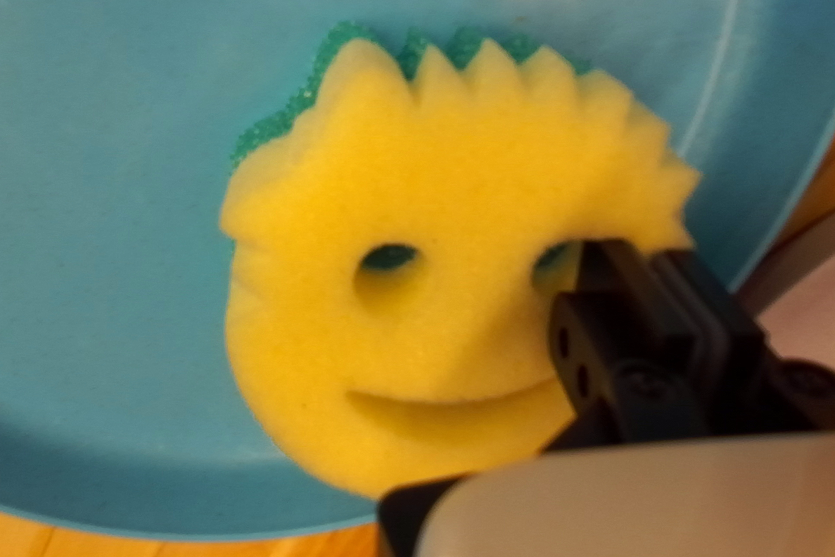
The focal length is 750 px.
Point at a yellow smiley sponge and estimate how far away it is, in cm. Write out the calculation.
Position in the image: (421, 184)
Edges: (286, 452), (559, 55)
Size in pixels = √((559 − 286)² + (452 − 55)²) = 482 px
True size ≈ 9.6 cm
Depth = focal length × true size / size in pixels = 750 × 9.6 / 482 = 14.9 cm
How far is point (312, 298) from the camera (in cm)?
14.5
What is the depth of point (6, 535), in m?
0.23
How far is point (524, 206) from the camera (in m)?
0.14
